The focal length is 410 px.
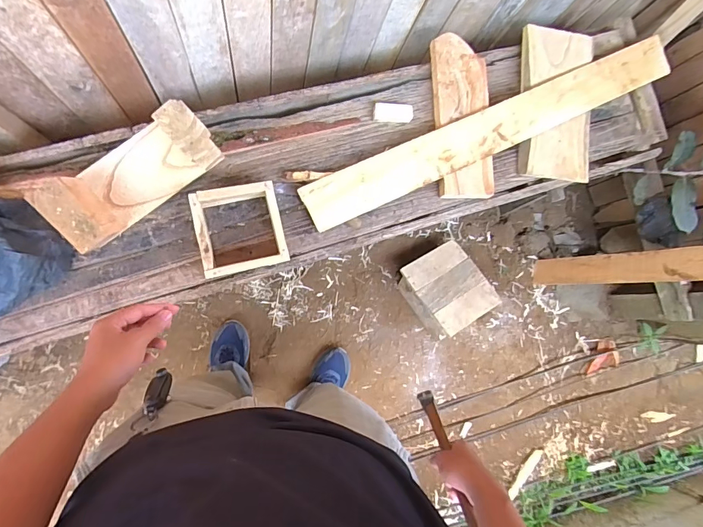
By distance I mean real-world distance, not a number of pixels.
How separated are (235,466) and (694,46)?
61.17 inches

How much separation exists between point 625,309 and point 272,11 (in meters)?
1.526

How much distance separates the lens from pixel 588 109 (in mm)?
939

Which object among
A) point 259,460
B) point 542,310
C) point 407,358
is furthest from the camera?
point 542,310

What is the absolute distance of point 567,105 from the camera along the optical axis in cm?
92.7

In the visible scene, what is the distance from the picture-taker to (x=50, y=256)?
693 mm

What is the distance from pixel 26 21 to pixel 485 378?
1.457 meters

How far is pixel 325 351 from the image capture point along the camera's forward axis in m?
1.347

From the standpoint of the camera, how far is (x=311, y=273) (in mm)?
1418

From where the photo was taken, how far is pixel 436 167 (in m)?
0.860

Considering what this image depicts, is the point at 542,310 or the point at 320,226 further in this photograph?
the point at 542,310

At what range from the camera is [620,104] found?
3.269 feet

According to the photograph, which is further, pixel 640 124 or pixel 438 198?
pixel 640 124

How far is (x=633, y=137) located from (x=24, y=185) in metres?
1.294

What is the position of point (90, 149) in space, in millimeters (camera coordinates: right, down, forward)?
(-482, -210, 763)

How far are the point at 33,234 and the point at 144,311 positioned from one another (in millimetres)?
319

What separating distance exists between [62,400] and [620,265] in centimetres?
137.5

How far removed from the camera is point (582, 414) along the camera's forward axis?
1.581 meters

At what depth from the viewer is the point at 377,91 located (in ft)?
2.927

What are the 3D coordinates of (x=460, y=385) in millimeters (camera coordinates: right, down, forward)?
(375, 419, 1420)

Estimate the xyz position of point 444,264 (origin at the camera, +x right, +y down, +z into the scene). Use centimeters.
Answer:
(31.0, 0.5, 137.9)

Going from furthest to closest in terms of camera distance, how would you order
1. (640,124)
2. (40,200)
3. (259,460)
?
(640,124)
(40,200)
(259,460)

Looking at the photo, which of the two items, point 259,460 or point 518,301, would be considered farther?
point 518,301
